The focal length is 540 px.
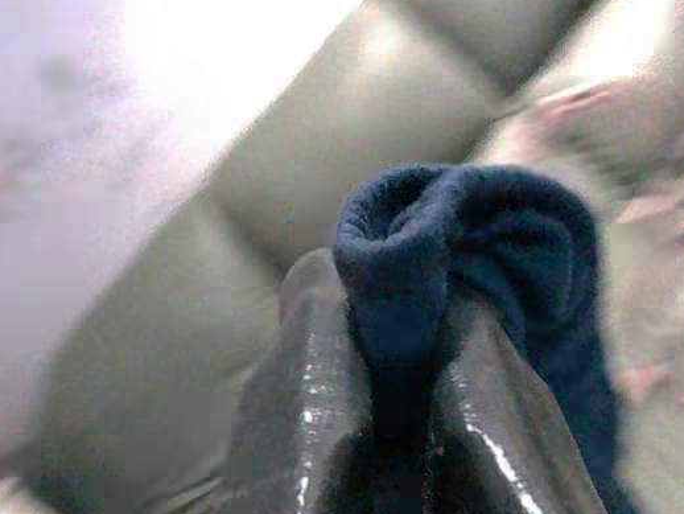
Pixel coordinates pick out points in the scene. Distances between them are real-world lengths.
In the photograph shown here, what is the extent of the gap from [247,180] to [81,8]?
408 mm

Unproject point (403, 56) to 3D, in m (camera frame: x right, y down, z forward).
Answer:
(0.104, -0.342, 0.903)

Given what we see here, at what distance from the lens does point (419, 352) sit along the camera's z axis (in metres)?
0.07

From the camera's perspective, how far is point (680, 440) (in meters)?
0.48

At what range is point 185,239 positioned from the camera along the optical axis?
91.7 centimetres

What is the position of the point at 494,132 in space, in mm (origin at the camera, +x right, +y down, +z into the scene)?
(262, -213, 912)

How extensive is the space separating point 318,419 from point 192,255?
35.04 inches

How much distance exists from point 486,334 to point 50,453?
103.2 cm

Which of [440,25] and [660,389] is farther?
[440,25]

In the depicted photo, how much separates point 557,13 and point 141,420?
3.199 feet

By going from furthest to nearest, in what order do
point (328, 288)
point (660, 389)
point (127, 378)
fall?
point (127, 378) → point (660, 389) → point (328, 288)

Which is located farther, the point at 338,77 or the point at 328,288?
the point at 338,77

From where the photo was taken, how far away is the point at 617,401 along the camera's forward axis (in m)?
0.11

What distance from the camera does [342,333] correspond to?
67 mm

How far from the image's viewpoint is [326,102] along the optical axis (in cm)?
89.1

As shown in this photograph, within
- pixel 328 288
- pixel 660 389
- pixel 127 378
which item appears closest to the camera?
pixel 328 288

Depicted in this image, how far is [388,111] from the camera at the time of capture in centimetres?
88.9

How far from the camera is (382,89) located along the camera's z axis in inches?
35.06

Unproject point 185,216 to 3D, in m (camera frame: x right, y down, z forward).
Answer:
(-0.273, -0.071, 0.928)

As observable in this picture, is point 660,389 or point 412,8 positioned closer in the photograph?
point 660,389

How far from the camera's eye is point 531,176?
8.7cm

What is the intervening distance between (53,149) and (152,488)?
61.8 cm
